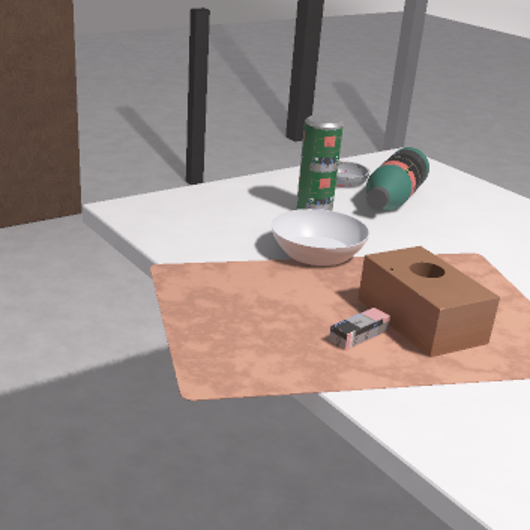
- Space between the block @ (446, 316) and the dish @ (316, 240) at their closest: 69 mm
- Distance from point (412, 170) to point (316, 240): 223 mm
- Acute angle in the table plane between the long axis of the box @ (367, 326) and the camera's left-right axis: 43 deg
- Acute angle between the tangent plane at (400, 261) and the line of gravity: 90 deg
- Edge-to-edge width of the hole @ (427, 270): 39 mm
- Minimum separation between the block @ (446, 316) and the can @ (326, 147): 234 mm
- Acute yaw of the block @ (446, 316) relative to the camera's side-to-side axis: 62 deg
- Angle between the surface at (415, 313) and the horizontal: 90 deg
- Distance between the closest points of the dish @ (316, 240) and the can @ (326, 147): 56 mm
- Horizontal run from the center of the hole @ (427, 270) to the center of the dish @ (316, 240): 191 mm
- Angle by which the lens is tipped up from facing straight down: 65 deg
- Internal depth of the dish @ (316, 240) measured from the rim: 31 mm
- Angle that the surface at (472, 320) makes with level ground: 90 deg
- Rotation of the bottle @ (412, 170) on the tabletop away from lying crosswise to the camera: 66 deg
